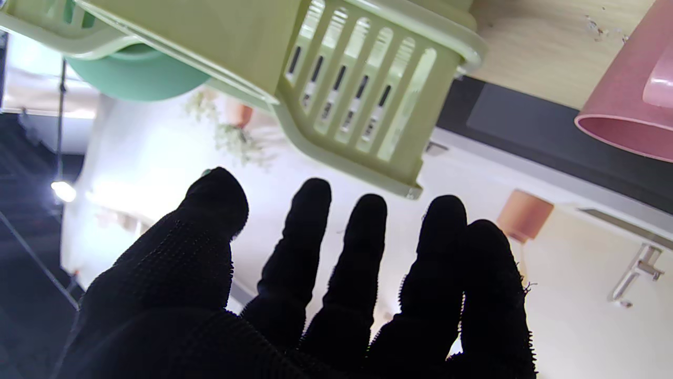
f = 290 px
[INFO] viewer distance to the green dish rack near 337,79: 9.7 inches
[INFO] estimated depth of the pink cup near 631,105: 6.0 inches
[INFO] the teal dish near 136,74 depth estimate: 10.3 inches
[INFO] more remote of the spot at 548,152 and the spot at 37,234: The spot at 37,234
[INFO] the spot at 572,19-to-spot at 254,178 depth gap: 23.7 inches
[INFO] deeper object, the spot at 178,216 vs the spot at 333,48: The spot at 333,48
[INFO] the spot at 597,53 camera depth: 10.7 inches
